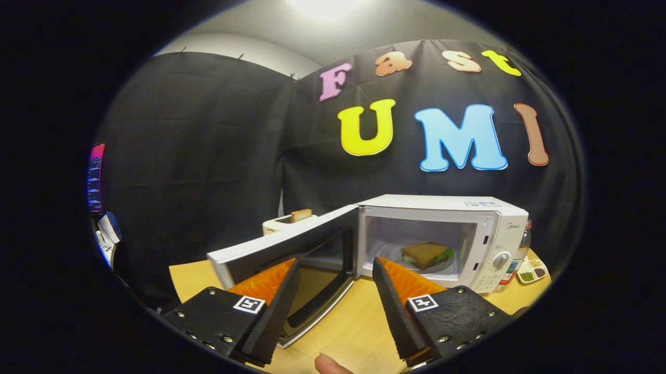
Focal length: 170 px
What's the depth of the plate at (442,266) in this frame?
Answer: 34.2 cm
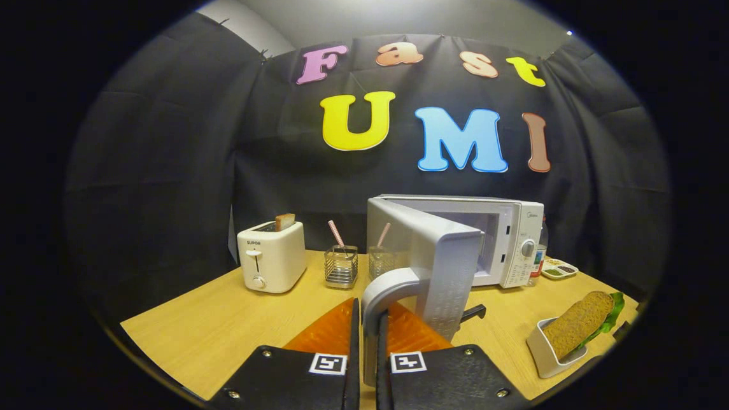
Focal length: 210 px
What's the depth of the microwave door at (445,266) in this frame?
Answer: 11.2 cm
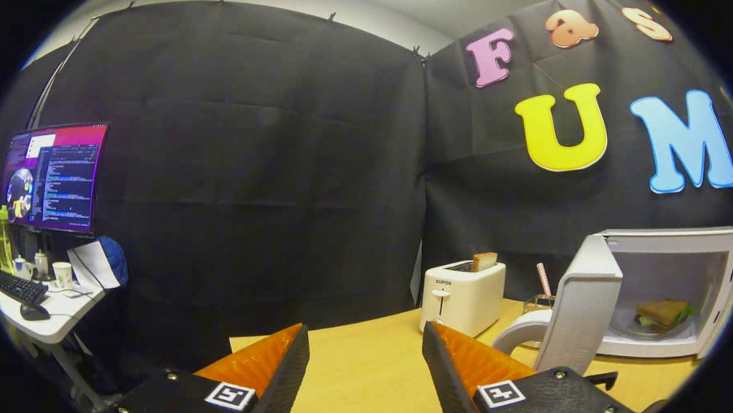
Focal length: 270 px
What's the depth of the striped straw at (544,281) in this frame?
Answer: 43.9 cm
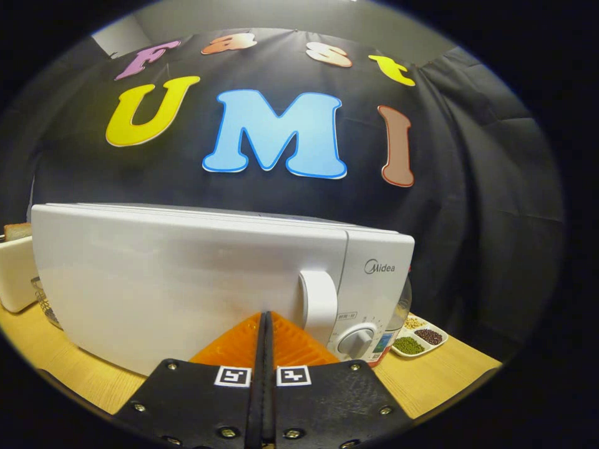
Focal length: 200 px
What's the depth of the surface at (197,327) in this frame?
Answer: 11.7 cm
